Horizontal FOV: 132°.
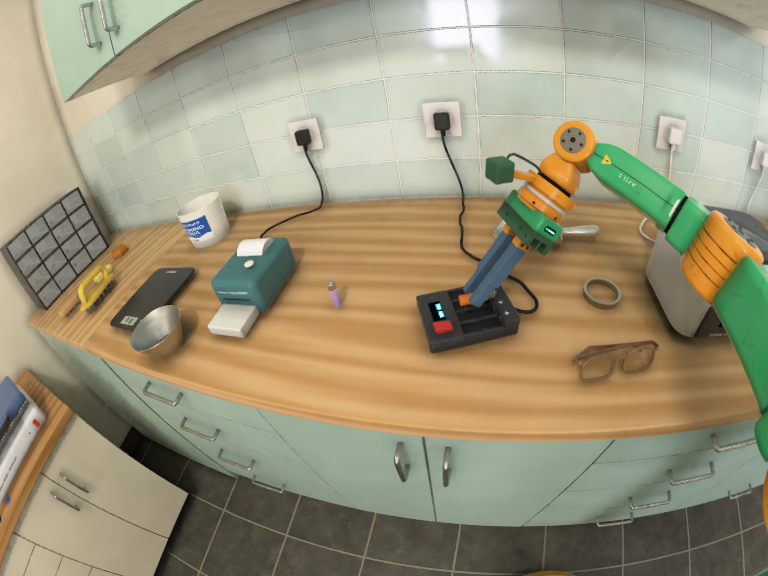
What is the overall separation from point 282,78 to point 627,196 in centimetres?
76.5

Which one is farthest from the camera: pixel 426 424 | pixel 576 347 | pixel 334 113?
pixel 334 113

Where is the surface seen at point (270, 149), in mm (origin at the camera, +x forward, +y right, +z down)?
(814, -307, -375)

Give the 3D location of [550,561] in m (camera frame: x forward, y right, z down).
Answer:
(0.740, 0.550, 0.903)

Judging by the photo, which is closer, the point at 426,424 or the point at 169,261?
the point at 426,424

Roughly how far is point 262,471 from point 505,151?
111.2 centimetres

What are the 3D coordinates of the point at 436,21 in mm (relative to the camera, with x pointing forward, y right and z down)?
(532, 109, -553)

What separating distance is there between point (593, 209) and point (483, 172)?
28.4cm

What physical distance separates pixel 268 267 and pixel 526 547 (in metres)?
1.154

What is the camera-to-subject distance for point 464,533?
0.895 meters

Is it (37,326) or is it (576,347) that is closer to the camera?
(576,347)

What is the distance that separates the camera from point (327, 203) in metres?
0.891

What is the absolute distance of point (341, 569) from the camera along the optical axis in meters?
0.846

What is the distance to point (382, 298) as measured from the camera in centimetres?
55.0

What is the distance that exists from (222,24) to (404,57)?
1.410 feet

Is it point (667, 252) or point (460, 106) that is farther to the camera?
point (460, 106)

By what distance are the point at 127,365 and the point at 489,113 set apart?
3.088 feet

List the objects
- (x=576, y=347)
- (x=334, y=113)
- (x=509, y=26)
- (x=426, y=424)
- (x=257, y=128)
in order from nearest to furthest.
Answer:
(x=426, y=424) → (x=576, y=347) → (x=509, y=26) → (x=334, y=113) → (x=257, y=128)

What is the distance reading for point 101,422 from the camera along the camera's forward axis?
3.603 ft

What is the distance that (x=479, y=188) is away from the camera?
771 millimetres

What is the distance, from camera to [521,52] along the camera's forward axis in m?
0.534

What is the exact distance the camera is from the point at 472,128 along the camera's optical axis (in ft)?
2.221

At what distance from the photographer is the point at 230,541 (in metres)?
0.933
